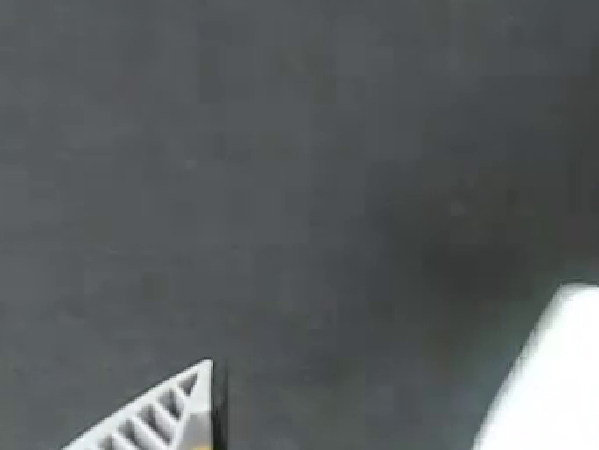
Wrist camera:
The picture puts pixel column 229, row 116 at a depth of 201 mm.
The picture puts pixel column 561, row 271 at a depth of 193 mm.
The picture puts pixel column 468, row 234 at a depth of 195 mm.
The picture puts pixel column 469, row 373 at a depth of 191 mm.
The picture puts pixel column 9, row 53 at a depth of 206 mm.
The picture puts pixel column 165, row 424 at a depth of 108 mm.
